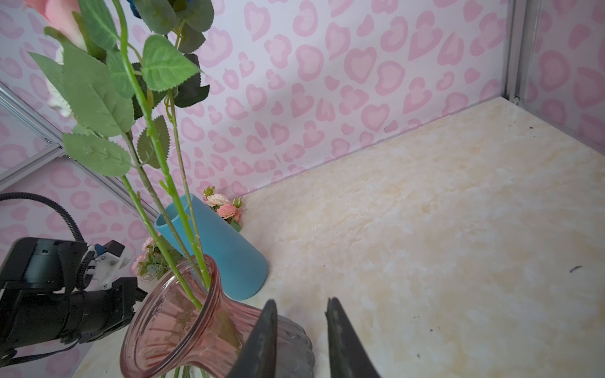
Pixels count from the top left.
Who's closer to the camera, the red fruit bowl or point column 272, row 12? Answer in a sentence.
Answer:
I can't see the red fruit bowl here.
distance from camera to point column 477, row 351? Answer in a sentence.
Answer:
Point column 477, row 351 is at a depth of 234 millimetres.
